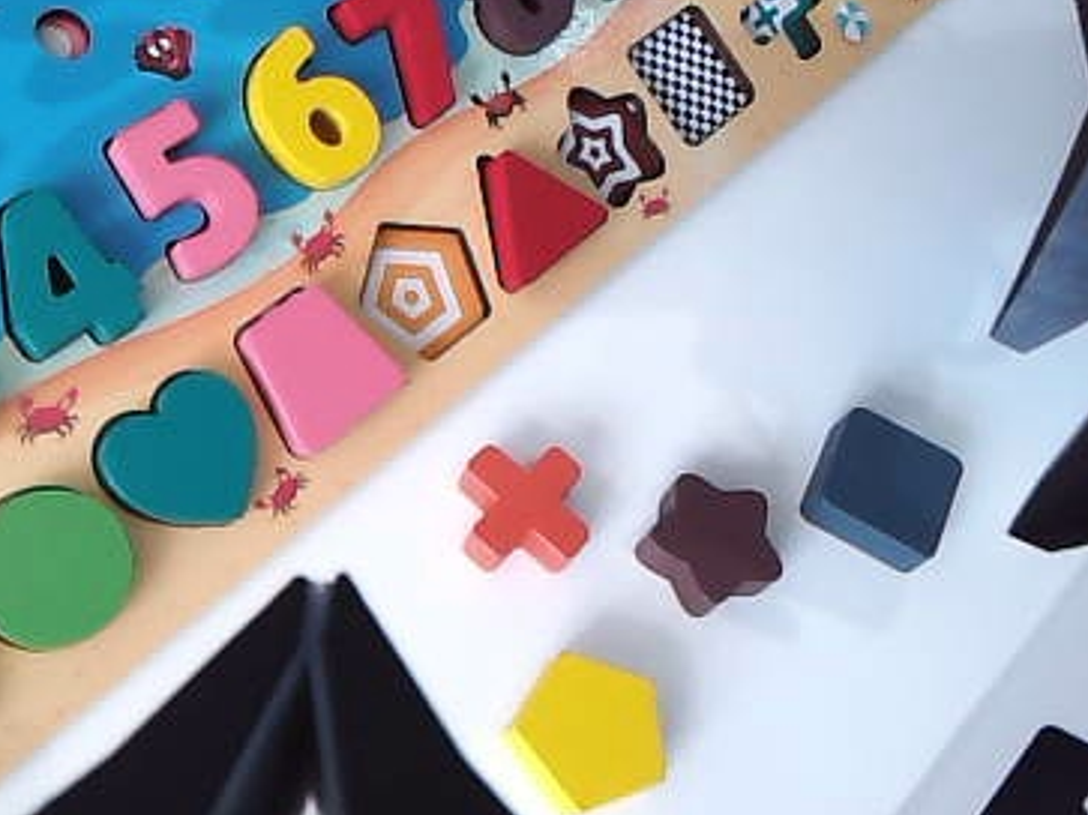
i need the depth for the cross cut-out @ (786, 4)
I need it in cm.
Maybe 40.9 cm.
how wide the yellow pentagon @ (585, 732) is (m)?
That'd be about 0.034 m.
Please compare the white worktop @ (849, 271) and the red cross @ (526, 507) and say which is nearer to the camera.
Pretty sure it's the red cross.
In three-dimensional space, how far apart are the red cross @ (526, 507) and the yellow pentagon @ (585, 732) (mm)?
Looks like 54 mm.
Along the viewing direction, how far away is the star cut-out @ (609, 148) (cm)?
It's roughly 37.2 cm from the lens.
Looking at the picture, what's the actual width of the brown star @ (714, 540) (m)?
Maybe 0.031 m.
